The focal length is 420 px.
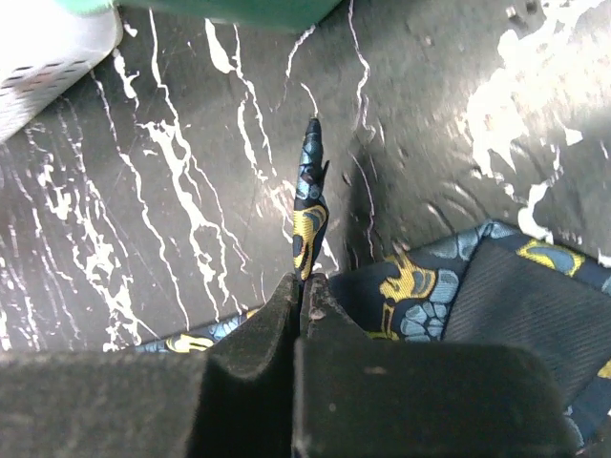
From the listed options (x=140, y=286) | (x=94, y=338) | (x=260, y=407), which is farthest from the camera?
(x=94, y=338)

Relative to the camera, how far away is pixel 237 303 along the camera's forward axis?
21.2 cm

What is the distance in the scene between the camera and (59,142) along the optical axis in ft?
0.922

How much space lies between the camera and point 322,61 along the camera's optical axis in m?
0.159

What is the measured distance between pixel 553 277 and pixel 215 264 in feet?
0.506

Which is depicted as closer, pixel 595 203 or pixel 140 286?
pixel 595 203

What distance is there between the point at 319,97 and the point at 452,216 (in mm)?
69

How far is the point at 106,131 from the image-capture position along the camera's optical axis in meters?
0.248

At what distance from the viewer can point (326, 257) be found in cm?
17.5

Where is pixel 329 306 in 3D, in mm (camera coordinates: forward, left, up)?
(107, -6, -20)

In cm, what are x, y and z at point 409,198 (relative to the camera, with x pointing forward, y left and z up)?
(14.9, -3.8, 1.1)

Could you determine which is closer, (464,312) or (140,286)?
(464,312)

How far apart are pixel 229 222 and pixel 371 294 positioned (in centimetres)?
8.4

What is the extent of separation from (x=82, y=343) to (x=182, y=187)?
0.180 metres

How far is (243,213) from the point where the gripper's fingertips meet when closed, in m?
0.062

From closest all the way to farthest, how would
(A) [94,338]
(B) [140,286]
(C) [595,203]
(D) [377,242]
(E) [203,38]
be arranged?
1. (C) [595,203]
2. (D) [377,242]
3. (E) [203,38]
4. (B) [140,286]
5. (A) [94,338]

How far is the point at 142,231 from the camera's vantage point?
0.809ft

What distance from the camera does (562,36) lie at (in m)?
0.114

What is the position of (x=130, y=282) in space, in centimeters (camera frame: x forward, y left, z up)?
(26.4, 11.0, -3.4)

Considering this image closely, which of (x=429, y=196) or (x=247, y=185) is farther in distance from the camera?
(x=247, y=185)

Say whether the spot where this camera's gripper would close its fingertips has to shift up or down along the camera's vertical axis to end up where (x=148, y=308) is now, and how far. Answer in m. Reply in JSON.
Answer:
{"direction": "down", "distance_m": 0.030}

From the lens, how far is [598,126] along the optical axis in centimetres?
11.3

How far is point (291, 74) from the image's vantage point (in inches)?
6.63

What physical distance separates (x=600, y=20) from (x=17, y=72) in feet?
0.749

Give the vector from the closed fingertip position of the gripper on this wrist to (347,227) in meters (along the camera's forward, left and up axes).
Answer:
(0.017, -0.018, 0.020)

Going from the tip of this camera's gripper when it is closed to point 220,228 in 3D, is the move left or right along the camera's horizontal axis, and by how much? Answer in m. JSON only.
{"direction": "left", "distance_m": 0.042}

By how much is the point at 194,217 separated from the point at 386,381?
19.8cm
